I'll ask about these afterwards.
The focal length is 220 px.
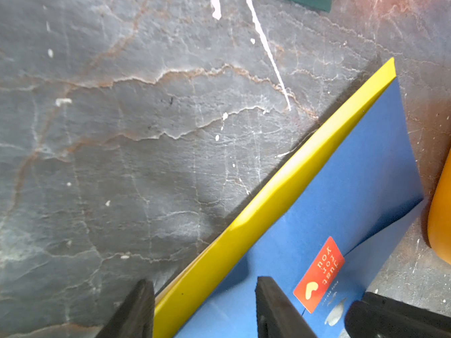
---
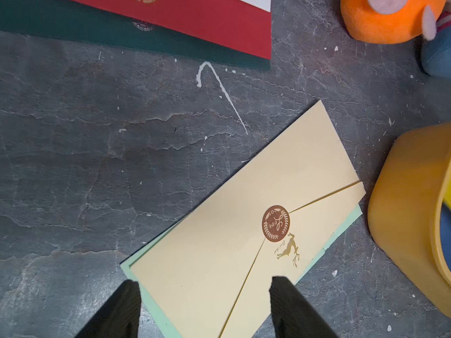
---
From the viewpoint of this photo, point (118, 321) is 7 centimeters away.
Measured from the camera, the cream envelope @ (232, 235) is 19 centimeters away.
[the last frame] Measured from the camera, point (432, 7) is 21 centimeters away.
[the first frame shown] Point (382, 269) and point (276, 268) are 12 centimeters apart.
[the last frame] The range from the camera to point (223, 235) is 18 centimeters.
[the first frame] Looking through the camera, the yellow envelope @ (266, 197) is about 12 centimeters away.
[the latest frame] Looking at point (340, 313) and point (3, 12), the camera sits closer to point (3, 12).
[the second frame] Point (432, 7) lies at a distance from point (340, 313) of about 28 centimeters.
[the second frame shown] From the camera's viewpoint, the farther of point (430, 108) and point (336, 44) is point (430, 108).
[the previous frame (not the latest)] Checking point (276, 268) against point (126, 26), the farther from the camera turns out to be point (276, 268).
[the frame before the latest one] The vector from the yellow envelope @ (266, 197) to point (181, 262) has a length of 5 centimeters.
